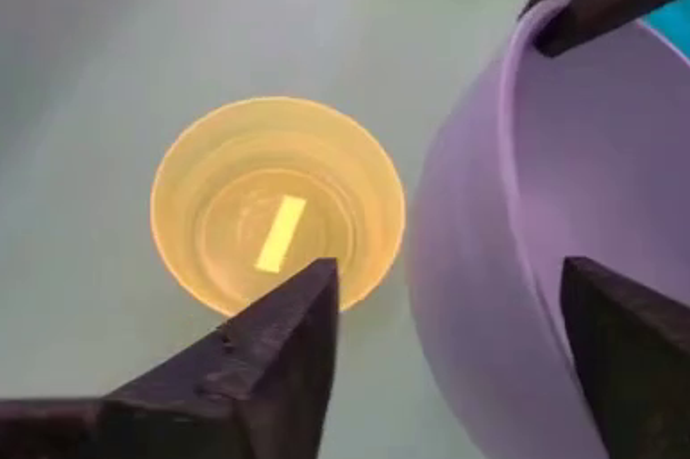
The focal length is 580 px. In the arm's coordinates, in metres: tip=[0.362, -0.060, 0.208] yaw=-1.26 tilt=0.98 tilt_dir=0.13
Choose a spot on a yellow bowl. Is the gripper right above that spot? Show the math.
Yellow bowl: pixel (276, 190)
Where the gripper would land: (431, 311)
Offset right in the image ≈ -0.034 m
Offset up in the image ≈ 0.136 m
Image right, in the arm's axes = (cos(yaw), sin(yaw)) = (cos(-1.26), sin(-1.26)) = (0.306, -0.952)
Image up, in the arm's axes = (-sin(yaw), cos(yaw)) = (0.952, 0.306)
Move = offset right × image right + offset up × image up = -0.034 × (0.306, -0.952) + 0.136 × (0.952, 0.306) = (0.119, 0.074) m
Goal = tip + move = (0.362, -0.060) + (0.119, 0.074) = (0.481, 0.014) m
Length of the move = √(0.119² + 0.074²) = 0.140 m
Lined up (within 0.02 m)? 0.140 ≥ 0.02, so no
